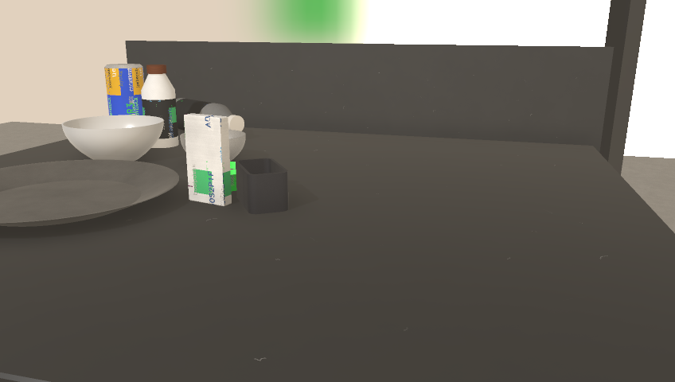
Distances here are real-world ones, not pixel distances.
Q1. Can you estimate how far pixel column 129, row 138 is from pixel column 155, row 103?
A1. approx. 13.9 cm

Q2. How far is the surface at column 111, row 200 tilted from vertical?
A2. approx. 90 degrees

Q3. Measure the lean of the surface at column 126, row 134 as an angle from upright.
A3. approx. 13 degrees

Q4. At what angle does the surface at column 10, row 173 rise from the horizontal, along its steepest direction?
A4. approx. 22 degrees

